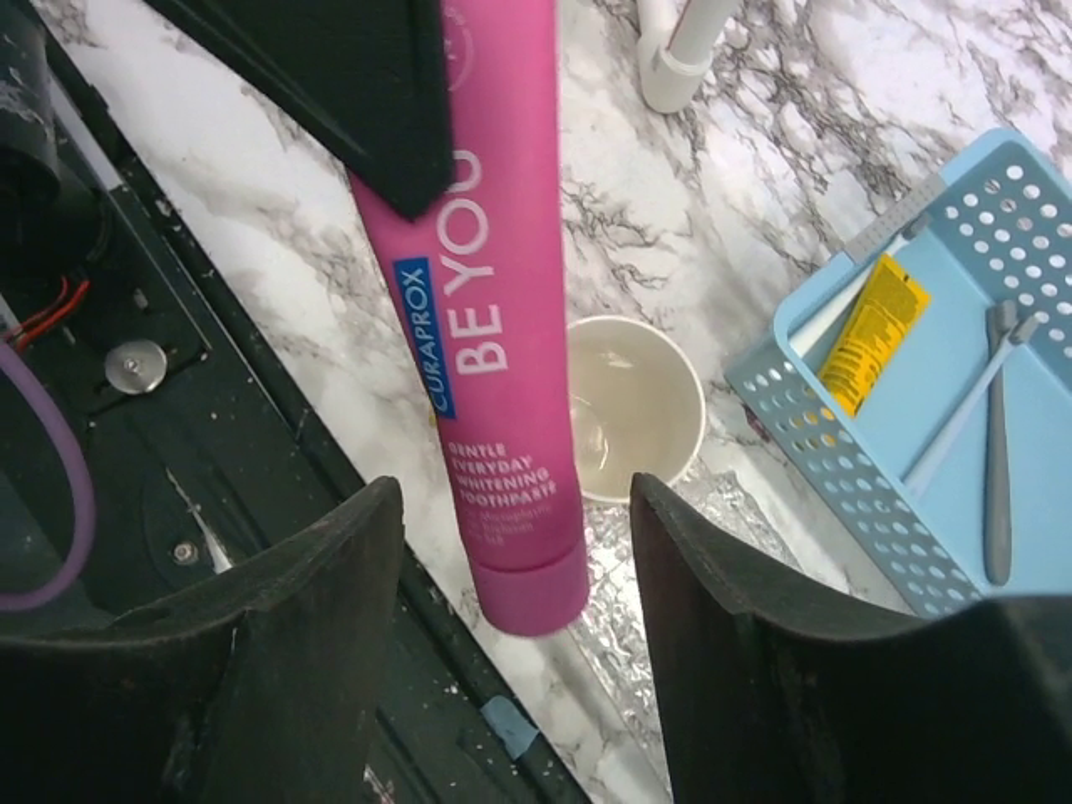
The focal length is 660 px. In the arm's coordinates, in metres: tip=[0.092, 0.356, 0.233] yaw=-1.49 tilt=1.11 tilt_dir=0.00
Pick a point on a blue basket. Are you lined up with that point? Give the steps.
Blue basket: pixel (992, 243)
Going straight down, the gripper lands at: (515, 492)
Error right in the picture ≈ 0.329 m
Error up in the picture ≈ 0.181 m
Picture right, in the arm's axes = (cos(yaw), sin(yaw)) = (cos(-1.49), sin(-1.49)) = (0.081, -0.997)
Picture up, in the arm's axes = (-sin(yaw), cos(yaw)) = (0.997, 0.081)
Move = error right × picture right + error up × picture up = 0.329 × (0.081, -0.997) + 0.181 × (0.997, 0.081) = (0.207, -0.313) m
Target = tip + move = (0.092, 0.356) + (0.207, -0.313) = (0.299, 0.043) m
Length of the move = √(0.207² + (-0.313)²) = 0.375 m
Lined up (within 0.02 m)? 0.375 ≥ 0.02, so no
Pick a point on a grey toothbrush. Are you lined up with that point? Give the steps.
Grey toothbrush: pixel (1002, 314)
Going straight down, the gripper lands at: (515, 492)
Error right in the picture ≈ 0.344 m
Error up in the picture ≈ 0.140 m
Picture right, in the arm's axes = (cos(yaw), sin(yaw)) = (cos(-1.49), sin(-1.49)) = (0.081, -0.997)
Picture up, in the arm's axes = (-sin(yaw), cos(yaw)) = (0.997, 0.081)
Move = error right × picture right + error up × picture up = 0.344 × (0.081, -0.997) + 0.140 × (0.997, 0.081) = (0.167, -0.332) m
Target = tip + move = (0.092, 0.356) + (0.167, -0.332) = (0.259, 0.024) m
Length of the move = √(0.167² + (-0.332)²) = 0.372 m
Lined up (within 0.02 m)? 0.372 ≥ 0.02, so no
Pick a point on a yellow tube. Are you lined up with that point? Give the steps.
Yellow tube: pixel (891, 302)
Going straight down, the gripper lands at: (515, 492)
Error right in the picture ≈ 0.263 m
Error up in the picture ≈ 0.143 m
Picture right, in the arm's axes = (cos(yaw), sin(yaw)) = (cos(-1.49), sin(-1.49)) = (0.081, -0.997)
Picture up, in the arm's axes = (-sin(yaw), cos(yaw)) = (0.997, 0.081)
Move = error right × picture right + error up × picture up = 0.263 × (0.081, -0.997) + 0.143 × (0.997, 0.081) = (0.164, -0.251) m
Target = tip + move = (0.092, 0.356) + (0.164, -0.251) = (0.256, 0.105) m
Length of the move = √(0.164² + (-0.251)²) = 0.300 m
Lined up (within 0.02 m)? 0.300 ≥ 0.02, so no
